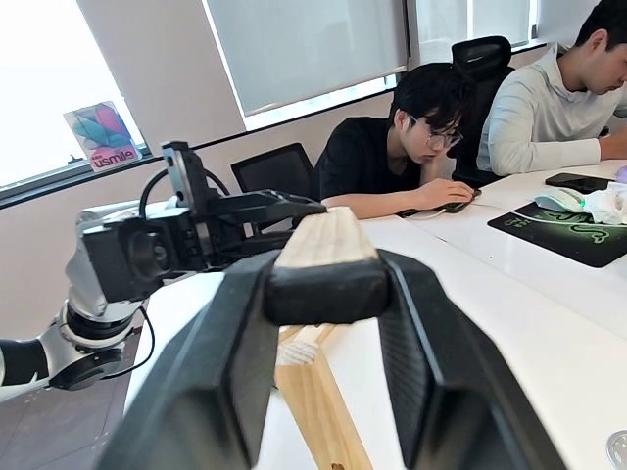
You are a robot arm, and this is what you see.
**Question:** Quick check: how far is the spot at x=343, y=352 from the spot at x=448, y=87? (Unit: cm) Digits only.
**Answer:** 72.0

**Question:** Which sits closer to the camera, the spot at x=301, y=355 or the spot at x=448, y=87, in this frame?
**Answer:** spot at x=301, y=355

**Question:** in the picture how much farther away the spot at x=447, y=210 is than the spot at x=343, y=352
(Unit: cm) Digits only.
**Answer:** 33.1

